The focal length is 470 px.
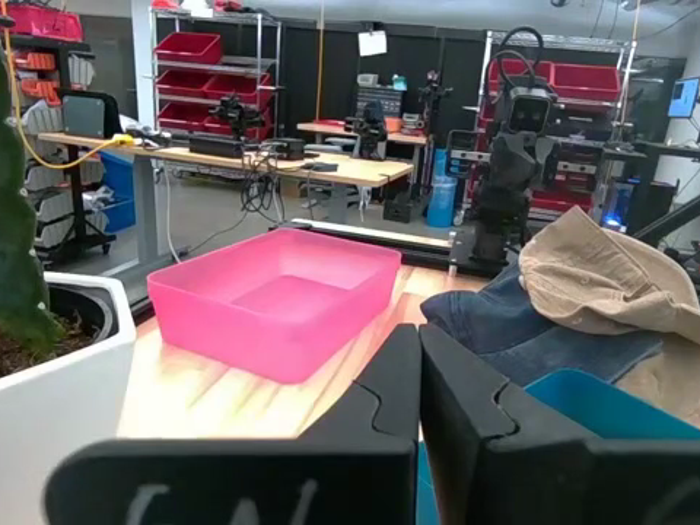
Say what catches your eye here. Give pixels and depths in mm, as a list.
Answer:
- pink bin (277, 299): 615 mm
- blue denim hat (516, 327): 447 mm

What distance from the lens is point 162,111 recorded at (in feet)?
17.589

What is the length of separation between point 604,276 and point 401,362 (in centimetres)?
47.1

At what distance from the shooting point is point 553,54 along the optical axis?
4603 mm

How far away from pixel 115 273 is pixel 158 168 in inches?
27.46

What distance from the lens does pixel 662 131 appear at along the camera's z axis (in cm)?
402.6

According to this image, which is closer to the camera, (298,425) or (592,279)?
(298,425)

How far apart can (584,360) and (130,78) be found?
605.3cm

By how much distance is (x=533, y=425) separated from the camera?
0.061m

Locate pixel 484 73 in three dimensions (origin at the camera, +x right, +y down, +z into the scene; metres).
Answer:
(1.350, -1.884, 4.648)

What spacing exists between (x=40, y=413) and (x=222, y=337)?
259 millimetres

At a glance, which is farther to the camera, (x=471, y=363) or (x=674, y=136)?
(x=674, y=136)

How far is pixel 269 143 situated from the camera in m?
2.520

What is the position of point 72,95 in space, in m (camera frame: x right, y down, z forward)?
(-1.475, -0.888, 2.584)

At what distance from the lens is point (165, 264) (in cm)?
311.1

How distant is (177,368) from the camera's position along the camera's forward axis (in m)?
0.453

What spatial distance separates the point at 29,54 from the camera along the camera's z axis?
2.600 metres

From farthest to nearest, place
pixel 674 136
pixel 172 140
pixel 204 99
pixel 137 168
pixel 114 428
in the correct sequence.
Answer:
pixel 204 99 → pixel 674 136 → pixel 137 168 → pixel 172 140 → pixel 114 428
